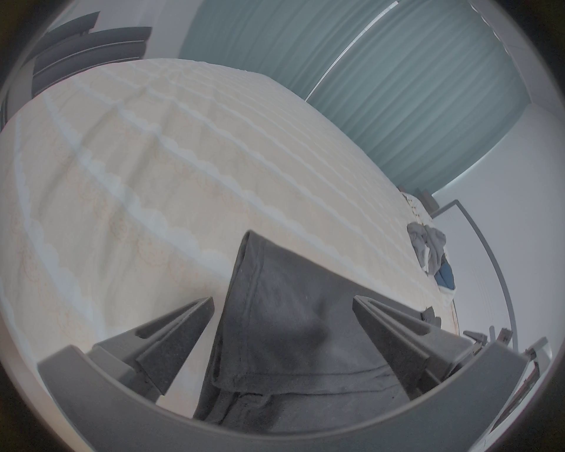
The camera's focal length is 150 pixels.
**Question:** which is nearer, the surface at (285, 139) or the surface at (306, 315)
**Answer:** the surface at (306, 315)

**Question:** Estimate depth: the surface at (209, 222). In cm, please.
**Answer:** 11.9cm

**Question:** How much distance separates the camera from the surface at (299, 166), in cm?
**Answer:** 24.7cm

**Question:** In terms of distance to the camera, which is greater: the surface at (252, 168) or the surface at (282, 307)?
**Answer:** the surface at (252, 168)

